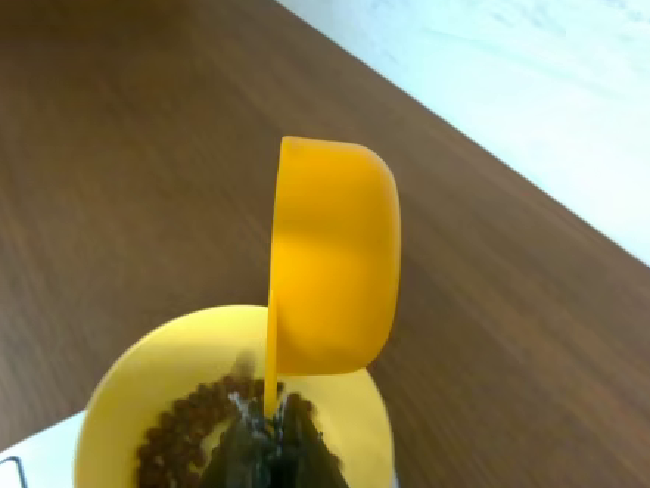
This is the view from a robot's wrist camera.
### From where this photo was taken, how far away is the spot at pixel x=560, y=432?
Approximately 28.6 centimeters

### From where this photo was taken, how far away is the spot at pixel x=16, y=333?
Approximately 28.7 centimeters

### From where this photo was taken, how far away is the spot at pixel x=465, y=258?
Approximately 36.9 centimeters

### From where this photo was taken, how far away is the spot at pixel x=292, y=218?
Approximately 9.9 centimeters

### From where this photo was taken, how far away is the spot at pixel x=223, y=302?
Approximately 32.0 centimeters

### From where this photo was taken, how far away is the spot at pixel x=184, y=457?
Approximately 20.7 centimeters

